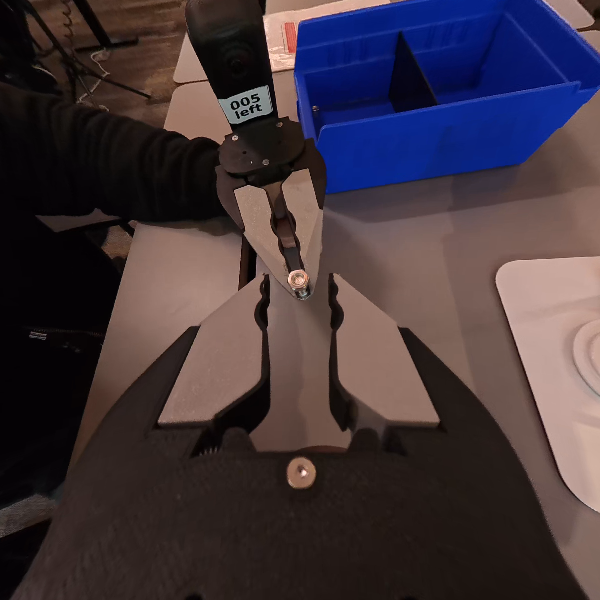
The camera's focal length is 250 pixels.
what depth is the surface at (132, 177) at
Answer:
around 12.3 inches
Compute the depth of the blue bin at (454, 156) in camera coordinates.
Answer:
around 12.0 inches
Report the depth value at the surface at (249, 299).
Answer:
around 4.3 inches
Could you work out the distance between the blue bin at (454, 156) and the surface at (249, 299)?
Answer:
around 13.2 inches
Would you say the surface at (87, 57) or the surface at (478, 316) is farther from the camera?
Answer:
the surface at (87, 57)
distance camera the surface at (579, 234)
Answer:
around 11.4 inches
